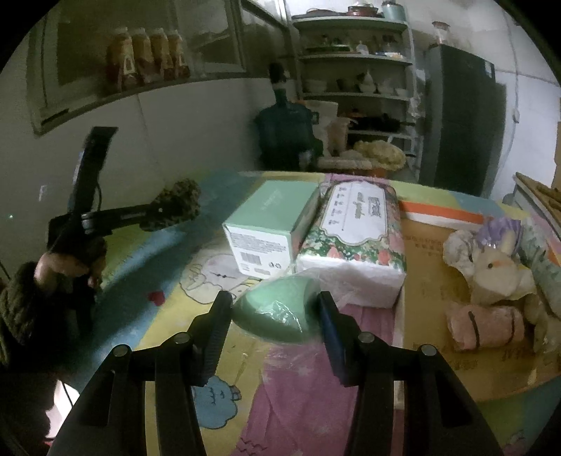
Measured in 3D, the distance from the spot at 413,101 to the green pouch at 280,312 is 1931 mm.
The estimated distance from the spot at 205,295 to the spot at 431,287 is 227 mm.
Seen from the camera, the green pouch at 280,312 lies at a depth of 103 mm.
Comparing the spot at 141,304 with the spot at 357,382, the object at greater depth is the spot at 141,304.
